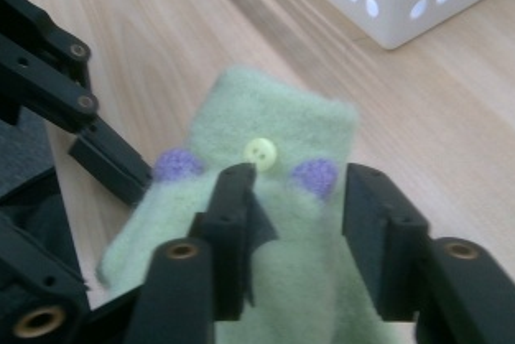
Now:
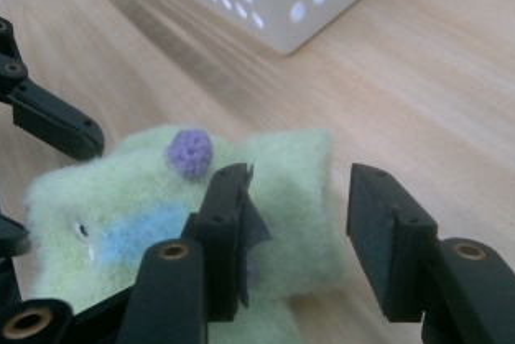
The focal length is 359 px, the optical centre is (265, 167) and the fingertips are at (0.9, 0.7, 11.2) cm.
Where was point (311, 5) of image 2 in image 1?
[433, 4]
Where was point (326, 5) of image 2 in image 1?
[444, 6]
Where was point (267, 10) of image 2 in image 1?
[390, 1]
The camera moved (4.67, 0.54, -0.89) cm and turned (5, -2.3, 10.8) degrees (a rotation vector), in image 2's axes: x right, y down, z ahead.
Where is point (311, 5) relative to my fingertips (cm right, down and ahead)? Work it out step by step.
Match in image 1: (433, 4)
Lens distortion: small
Without the rotation = (433, 4) rotated by (-5, 2.3, -10.8) degrees = (414, 9)
Disparity in x = 414 - 311 = 103 px
Pixels from centre = 414 - 265 = 149 px
Depth = (focal length * move right - pixels from centre * move ahead) / disparity = (359 * 4.67 - 149 * (-0.89)) / 103 = (1676.53 - (-132.61)) / 103 = 1809.14 / 103 = 17.6 cm
Right of the camera = (x - centre x) * depth / focal length = (311 - 265) * 17.6 / 359 = 2.3 cm
Down from the camera = (y - centre y) * depth / focal length = (5 - 167) * 17.6 / 359 = -7.9 cm
From the fingertips = (right, down, depth) - fingertips = (2.3, -7.9, 17.6) - (0.9, 0.7, 11.2) = (1.4, -8.6, 6.4) cm
Between the fingers? no
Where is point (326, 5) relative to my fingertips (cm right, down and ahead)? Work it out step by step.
Match in image 1: (444, 6)
Lens distortion: small
Without the rotation = (444, 6) rotated by (-5, 2.3, -10.8) degrees = (425, 9)
Disparity in x = 425 - 326 = 99 px
Pixels from centre = 425 - 265 = 160 px
Depth = (focal length * move right - pixels from centre * move ahead) / disparity = (359 * 4.67 - 160 * (-0.89)) / 99 = (1676.53 - (-142.4)) / 99 = 1818.93 / 99 = 18.4 cm
Right of the camera = (x - centre x) * depth / focal length = (326 - 265) * 18.4 / 359 = 3.1 cm
Down from the camera = (y - centre y) * depth / focal length = (5 - 167) * 18.4 / 359 = -8.3 cm
From the fingertips = (right, down, depth) - fingertips = (3.1, -8.3, 18.4) - (0.9, 0.7, 11.2) = (2.2, -9.0, 7.2) cm
Between the fingers? no
